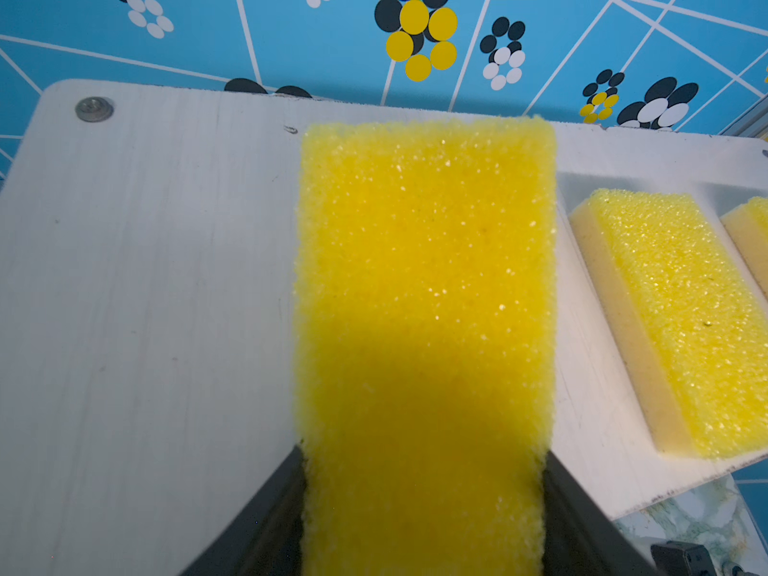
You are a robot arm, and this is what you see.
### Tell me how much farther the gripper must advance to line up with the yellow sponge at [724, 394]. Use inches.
1.2

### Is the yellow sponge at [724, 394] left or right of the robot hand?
right

